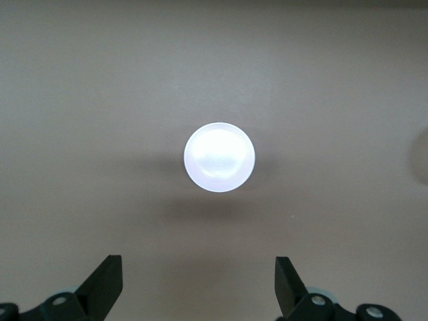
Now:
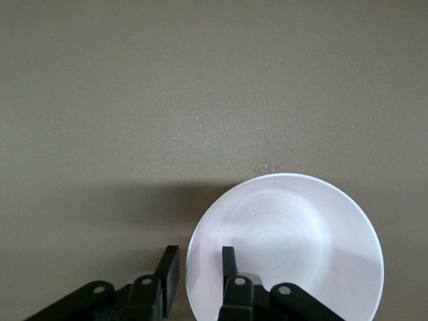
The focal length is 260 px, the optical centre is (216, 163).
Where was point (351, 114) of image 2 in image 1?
[257, 98]
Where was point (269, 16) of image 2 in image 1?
[223, 52]
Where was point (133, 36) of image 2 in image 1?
[163, 60]
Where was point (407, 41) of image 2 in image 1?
[283, 66]
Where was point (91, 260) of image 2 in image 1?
[145, 156]
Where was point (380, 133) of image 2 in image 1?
[269, 107]
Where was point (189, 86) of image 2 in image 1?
[187, 84]
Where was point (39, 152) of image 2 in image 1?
[123, 111]
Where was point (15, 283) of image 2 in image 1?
[115, 164]
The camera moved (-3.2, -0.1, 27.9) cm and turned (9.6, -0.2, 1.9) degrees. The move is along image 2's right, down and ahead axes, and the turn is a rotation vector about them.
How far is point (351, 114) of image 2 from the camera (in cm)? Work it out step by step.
In image 1: (257, 98)
Lens distortion: small
With the camera's turn undone = (257, 98) rotated by (-9.6, 0.2, -1.9) degrees = (255, 142)
Disparity in x = 255 - 351 = -96 px
Pixels from centre = 255 - 216 = 39 px
Depth = (focal length * move right - pixels from centre * move ahead) / disparity = (260 * (-3.2) - 39 * 27.9) / (-96) = (-832 - 1088.1) / (-96) = -1920.1 / (-96) = 20.0 cm
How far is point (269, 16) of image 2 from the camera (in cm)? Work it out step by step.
In image 1: (223, 52)
Lens distortion: small
With the camera's turn undone = (223, 52) rotated by (-9.6, 0.2, -1.9) degrees = (221, 100)
Disparity in y = 100 - 16 = 84 px
Pixels from centre = 100 - 163 = -63 px
Depth = (focal length * move down - pixels from centre * move ahead) / disparity = (260 * (-0.1) - (-63) * 27.9) / 84 = (-26 - (-1757.7)) / 84 = 1731.7 / 84 = 20.6 cm
